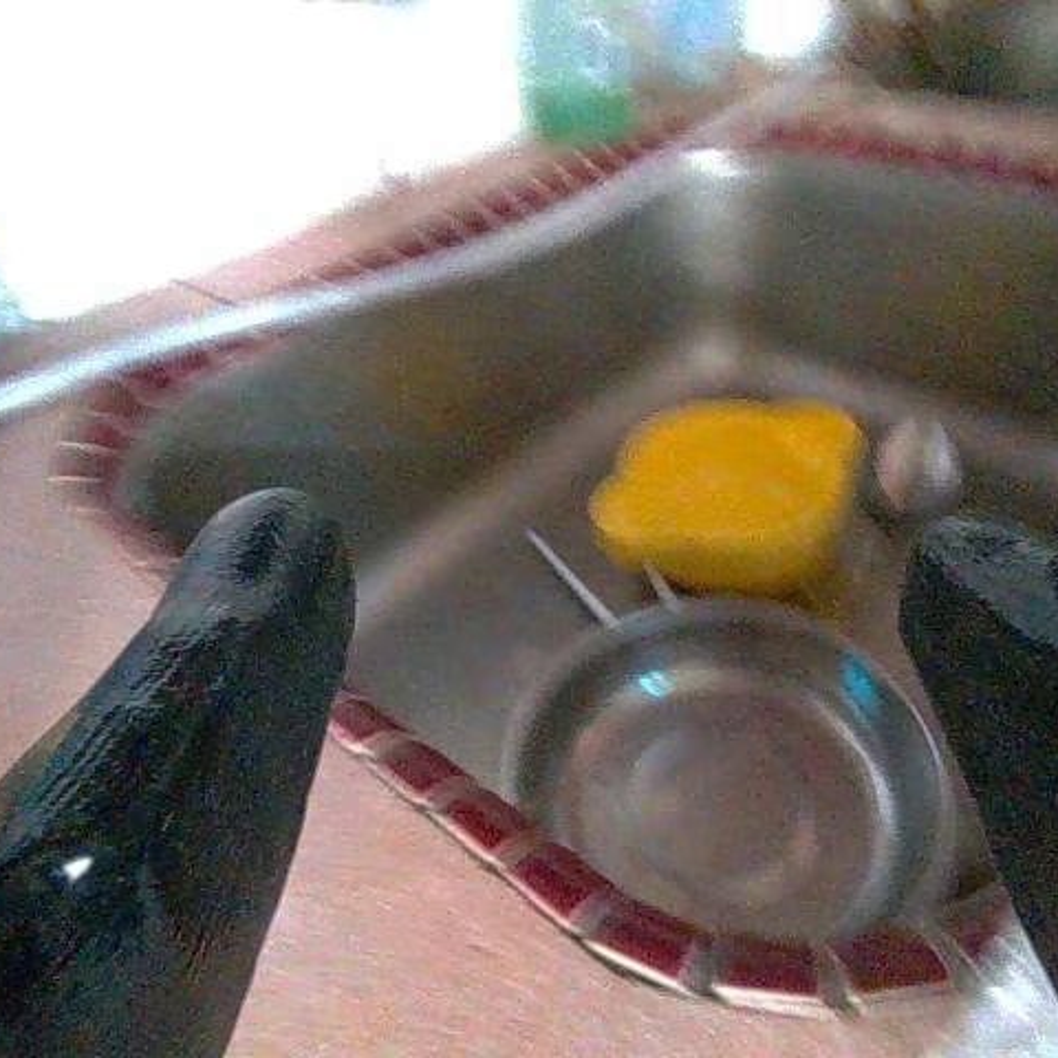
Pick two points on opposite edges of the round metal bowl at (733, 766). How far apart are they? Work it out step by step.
True size ~ 15.6 cm
Edge pixels: (576, 650), (920, 905)
Size in the image = sqrt((920 - 576)**2 + (905 - 650)**2) = 428 px
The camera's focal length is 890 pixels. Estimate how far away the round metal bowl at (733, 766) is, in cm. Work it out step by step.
Distance = focal length * true size / size in the image = 890 * 15.6 / 428 = 32.4 cm
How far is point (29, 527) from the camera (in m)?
0.25
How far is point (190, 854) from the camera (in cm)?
6.4
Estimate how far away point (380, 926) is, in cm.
15.4
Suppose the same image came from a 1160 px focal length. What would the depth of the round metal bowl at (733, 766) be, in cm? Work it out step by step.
Distance = focal length * true size / size in the image = 1160 * 15.6 / 428 = 42.3 cm
